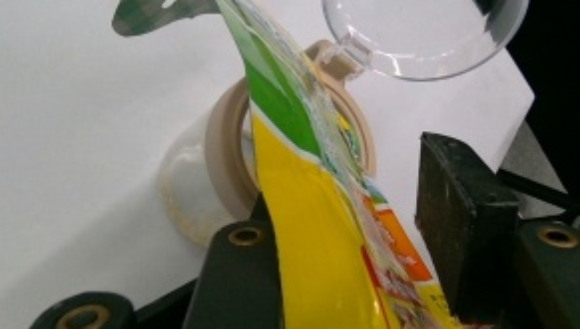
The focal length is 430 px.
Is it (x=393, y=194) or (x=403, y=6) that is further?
(x=393, y=194)

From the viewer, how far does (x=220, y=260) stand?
7.0 centimetres

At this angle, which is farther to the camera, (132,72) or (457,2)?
(132,72)

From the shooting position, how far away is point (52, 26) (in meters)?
0.239

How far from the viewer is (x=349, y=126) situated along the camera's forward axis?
0.681 ft

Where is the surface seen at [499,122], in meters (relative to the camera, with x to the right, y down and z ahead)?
(0.216, -0.043, 0.426)

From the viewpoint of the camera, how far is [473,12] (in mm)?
172

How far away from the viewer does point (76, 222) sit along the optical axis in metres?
0.224

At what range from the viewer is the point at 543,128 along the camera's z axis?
1.237 meters

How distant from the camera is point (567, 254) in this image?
0.215ft

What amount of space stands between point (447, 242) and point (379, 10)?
129 mm

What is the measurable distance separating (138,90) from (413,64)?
0.154m

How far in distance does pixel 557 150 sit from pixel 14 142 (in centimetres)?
143.4

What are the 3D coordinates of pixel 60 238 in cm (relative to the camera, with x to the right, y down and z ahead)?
(-11.0, 3.6, 21.9)

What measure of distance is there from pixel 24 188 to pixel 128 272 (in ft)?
0.206

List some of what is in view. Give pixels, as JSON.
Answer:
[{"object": "bag", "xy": [347, 292]}, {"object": "clear plastic cup", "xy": [427, 0]}]

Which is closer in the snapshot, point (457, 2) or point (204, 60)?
point (457, 2)

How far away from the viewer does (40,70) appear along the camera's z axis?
23.1 cm
